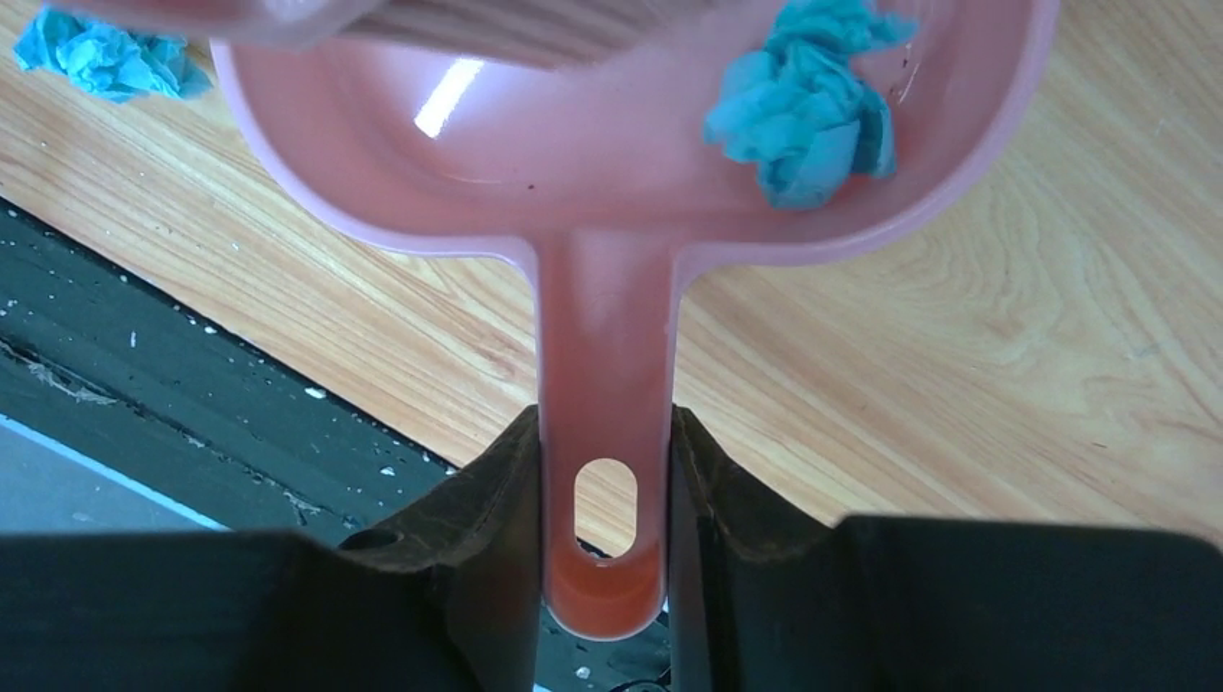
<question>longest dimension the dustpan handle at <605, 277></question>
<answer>8.1 cm</answer>
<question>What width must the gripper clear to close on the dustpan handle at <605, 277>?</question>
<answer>2.5 cm</answer>
